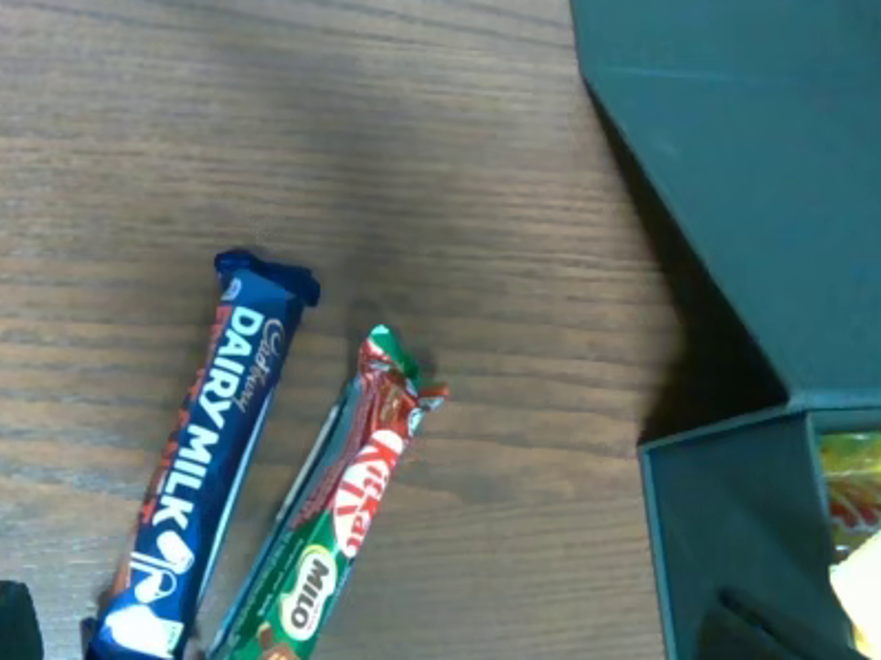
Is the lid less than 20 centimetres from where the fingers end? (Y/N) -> N.
